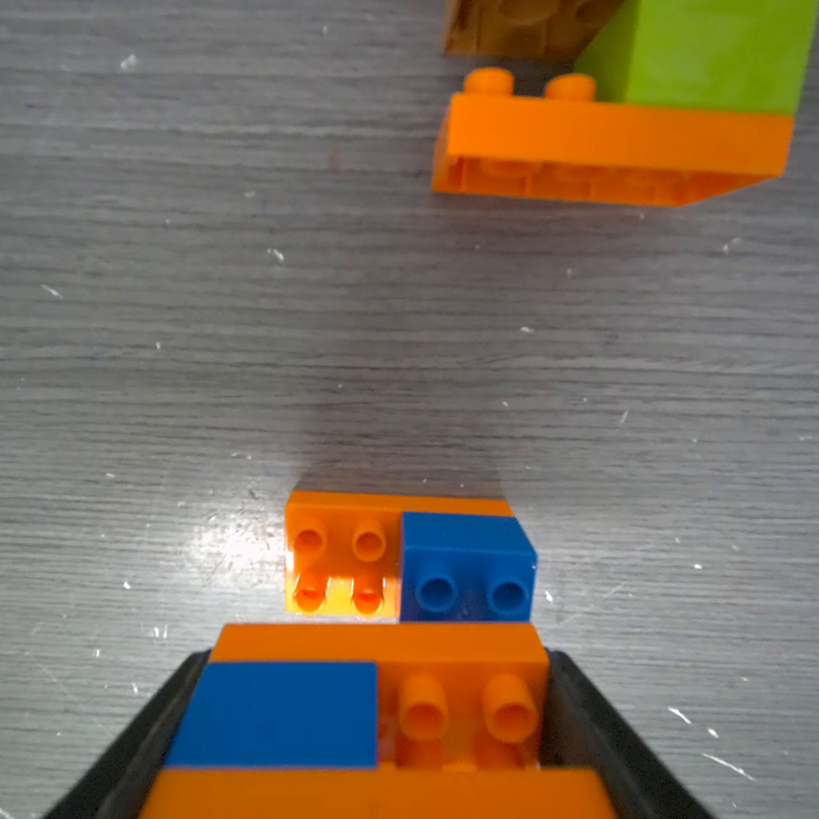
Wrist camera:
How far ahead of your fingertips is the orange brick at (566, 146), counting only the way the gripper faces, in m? 0.034 m.
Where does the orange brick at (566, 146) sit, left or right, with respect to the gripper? Right.
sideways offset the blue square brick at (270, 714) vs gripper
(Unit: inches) Left 0.8 in.
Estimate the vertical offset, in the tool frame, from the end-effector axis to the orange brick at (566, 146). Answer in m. Up 0.091 m.
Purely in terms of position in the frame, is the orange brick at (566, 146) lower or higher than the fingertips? Higher.
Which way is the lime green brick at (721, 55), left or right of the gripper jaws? Right.
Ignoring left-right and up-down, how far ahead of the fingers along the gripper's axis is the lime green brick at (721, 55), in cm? 3.6 cm.
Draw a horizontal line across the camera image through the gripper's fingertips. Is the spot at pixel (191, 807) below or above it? Below.
